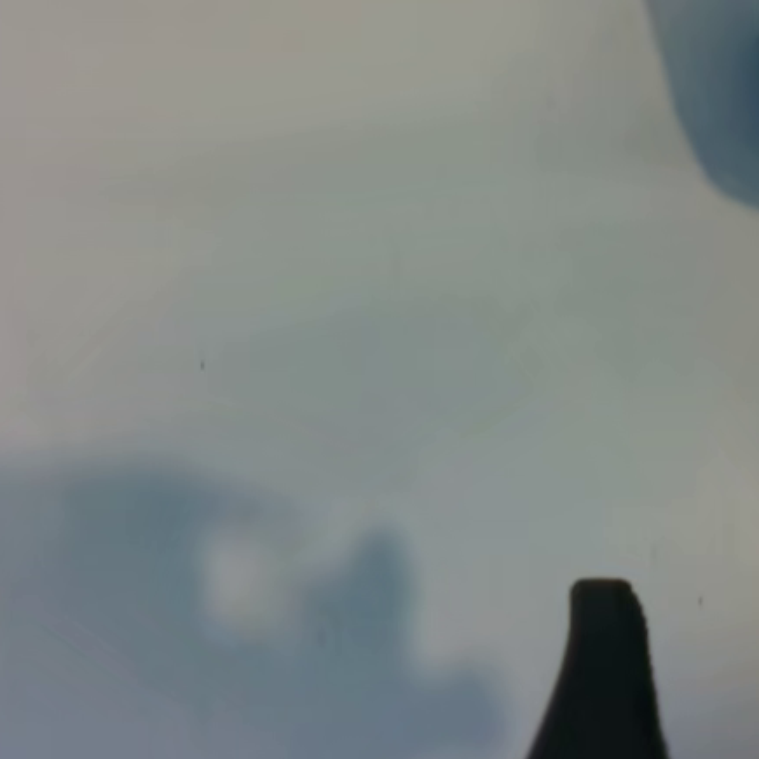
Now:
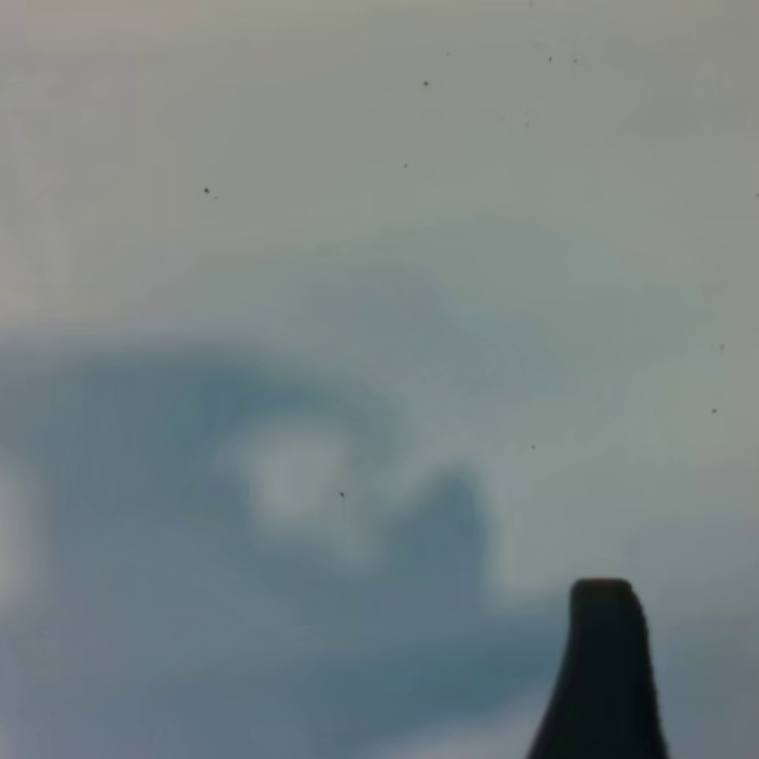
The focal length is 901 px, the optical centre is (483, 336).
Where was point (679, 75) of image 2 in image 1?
[621, 259]
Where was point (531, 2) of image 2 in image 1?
[494, 199]
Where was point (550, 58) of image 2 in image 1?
[511, 247]
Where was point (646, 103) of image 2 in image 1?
[594, 284]
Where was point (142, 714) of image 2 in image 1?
out of view
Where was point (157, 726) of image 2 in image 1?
out of view
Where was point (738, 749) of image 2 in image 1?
out of view
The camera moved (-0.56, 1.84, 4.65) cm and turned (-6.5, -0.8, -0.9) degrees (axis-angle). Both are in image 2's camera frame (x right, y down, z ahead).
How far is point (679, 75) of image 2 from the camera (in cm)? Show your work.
Match in image 1: (621, 259)
Lens distortion: small
With the camera's turn undone = (621, 259) rotated by (6.5, 0.8, 0.9) degrees = (638, 157)
Shift in y = 157 − 75 = 82 px
Pixels from centre = 157 − 336 = -179 px
Depth = (focal length × move down − pixels from centre × move ahead) / shift = (901 × 1.84 − (-179) × 4.65) / 82 = (1657.84 − (-832.35)) / 82 = 2490.19 / 82 = 30.4 cm
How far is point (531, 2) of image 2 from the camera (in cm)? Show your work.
Match in image 1: (494, 199)
Lens distortion: small
With the camera's turn undone = (494, 199) rotated by (6.5, 0.8, 0.9) degrees = (510, 92)
Shift in y = 92 − 2 = 90 px
Pixels from centre = 92 − 336 = -244 px
Depth = (focal length × move down − pixels from centre × move ahead) / shift = (901 × 1.84 − (-244) × 4.65) / 90 = (1657.84 − (-1134.6)) / 90 = 2792.44 / 90 = 31.0 cm
